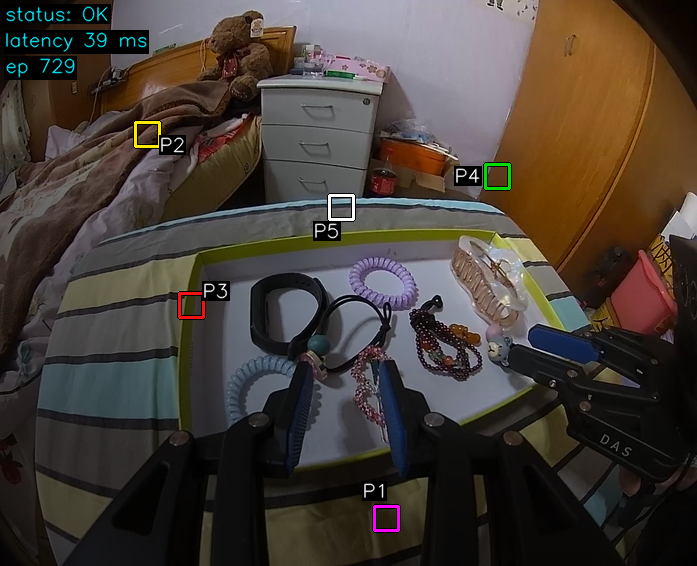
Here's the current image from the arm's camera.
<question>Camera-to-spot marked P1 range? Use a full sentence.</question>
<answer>The spot marked P1 sits 111 mm from the camera.</answer>
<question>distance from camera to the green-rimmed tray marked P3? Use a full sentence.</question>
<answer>The camera sees the green-rimmed tray marked P3 at a depth of 153 mm.</answer>
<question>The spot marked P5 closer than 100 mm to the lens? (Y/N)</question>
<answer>N.</answer>
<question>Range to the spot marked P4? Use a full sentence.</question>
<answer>The spot marked P4 appears at a camera distance of 1027 mm.</answer>
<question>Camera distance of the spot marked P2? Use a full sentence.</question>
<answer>In this image, the depth of the spot marked P2 is roughly 470 mm.</answer>
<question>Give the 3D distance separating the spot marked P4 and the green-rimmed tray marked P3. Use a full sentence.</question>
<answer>Between the spot marked P4 and the green-rimmed tray marked P3, the distance is 1339 mm.</answer>
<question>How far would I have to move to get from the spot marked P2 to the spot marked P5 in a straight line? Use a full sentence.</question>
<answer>The Euclidean distance from the spot marked P2 to the spot marked P5 measures 662 mm.</answer>
